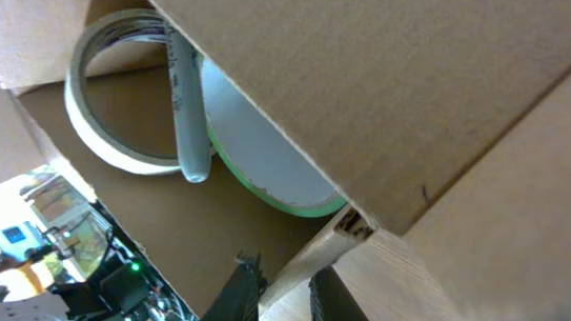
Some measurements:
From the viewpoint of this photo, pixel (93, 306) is 49.6 centimeters away.
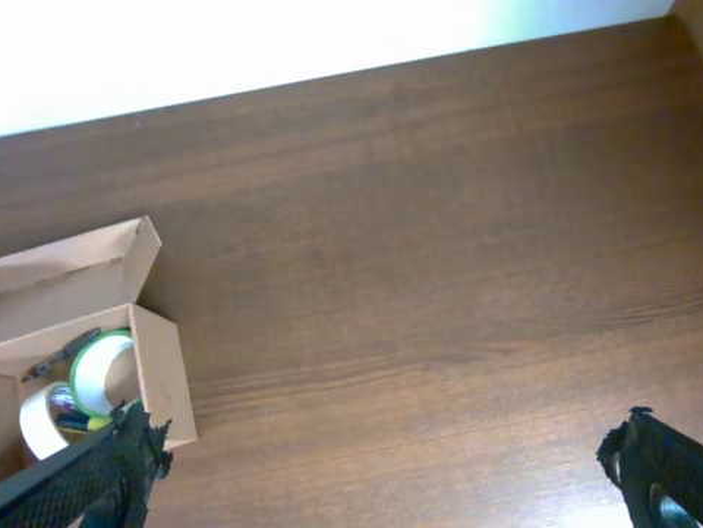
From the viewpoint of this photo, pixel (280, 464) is 50.9 centimeters away.
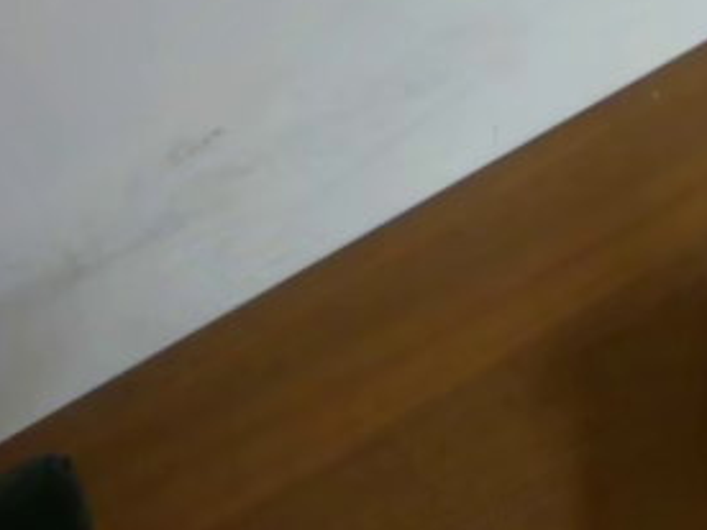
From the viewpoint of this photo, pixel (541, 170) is 64.0 centimeters away.
